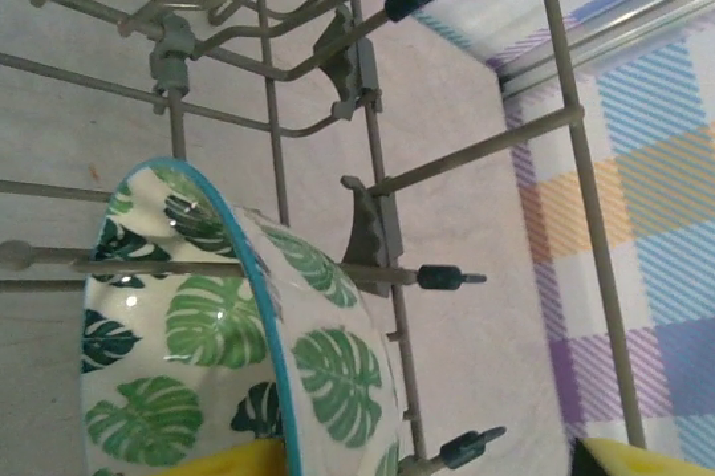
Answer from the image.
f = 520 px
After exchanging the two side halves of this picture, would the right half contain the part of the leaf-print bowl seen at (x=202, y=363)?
yes

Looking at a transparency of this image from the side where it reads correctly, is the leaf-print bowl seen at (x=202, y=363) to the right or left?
left

